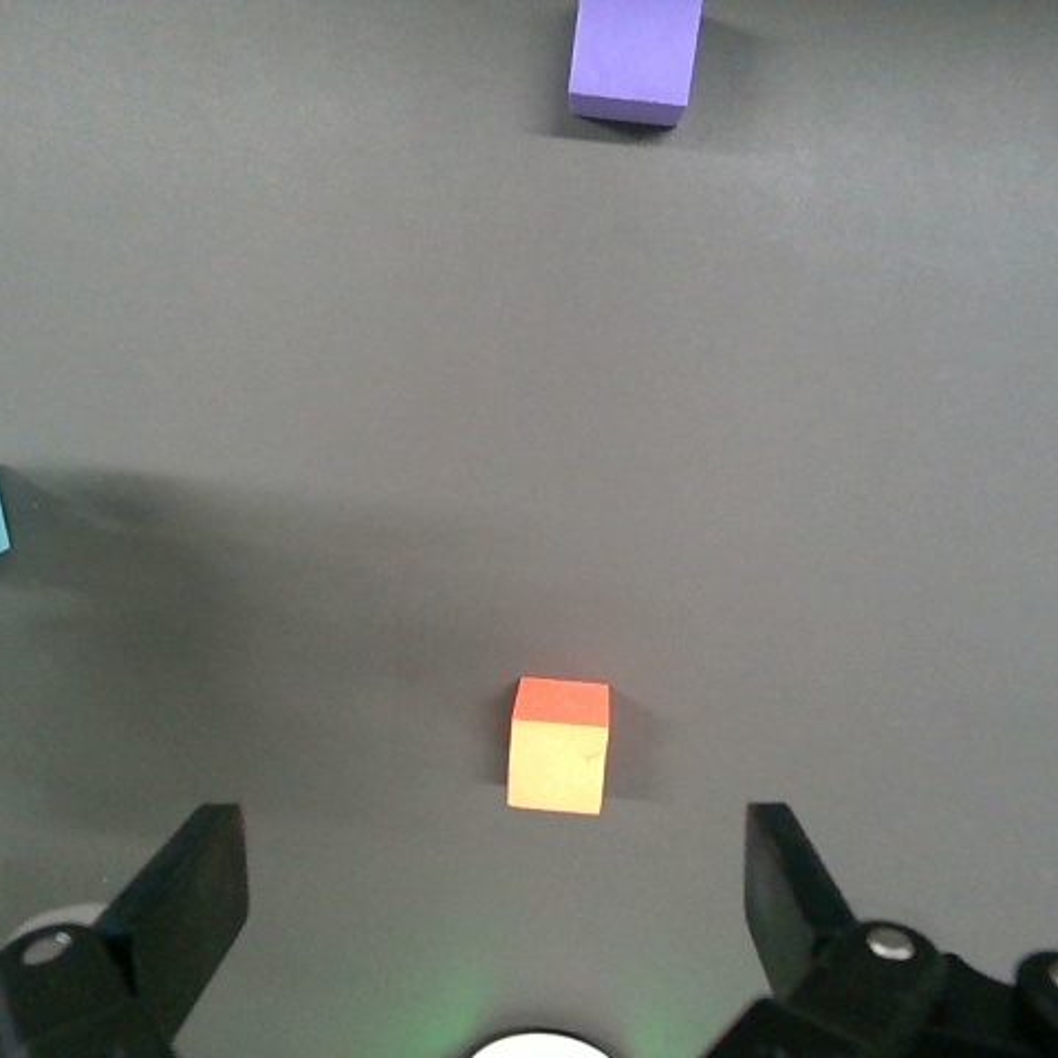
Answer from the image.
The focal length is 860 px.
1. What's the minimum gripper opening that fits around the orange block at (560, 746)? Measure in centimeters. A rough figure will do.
Looks like 6 centimeters.
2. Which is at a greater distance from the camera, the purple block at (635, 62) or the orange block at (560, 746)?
The orange block is further away.
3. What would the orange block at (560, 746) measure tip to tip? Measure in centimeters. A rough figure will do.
Roughly 8 centimeters at its longest.
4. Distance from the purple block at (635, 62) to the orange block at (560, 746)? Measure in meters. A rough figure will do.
It comes to 0.38 meters.
